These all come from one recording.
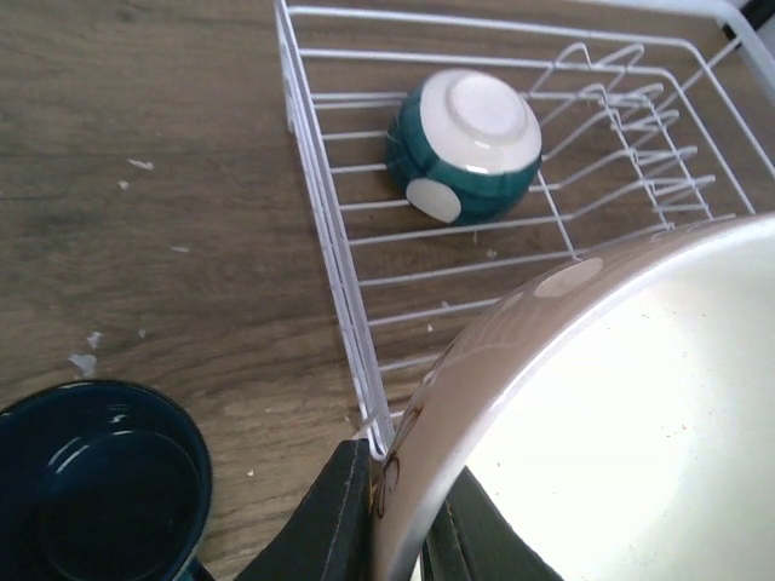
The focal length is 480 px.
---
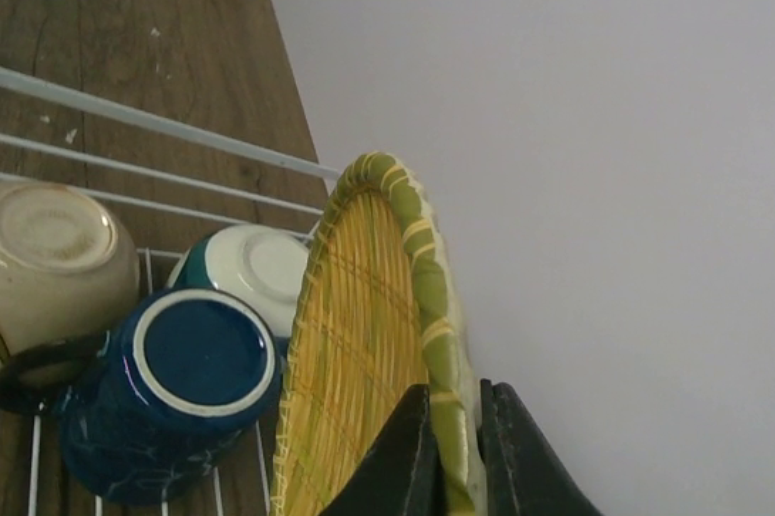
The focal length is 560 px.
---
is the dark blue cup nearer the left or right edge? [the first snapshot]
left
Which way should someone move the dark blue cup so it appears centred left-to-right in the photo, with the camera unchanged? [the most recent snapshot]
right
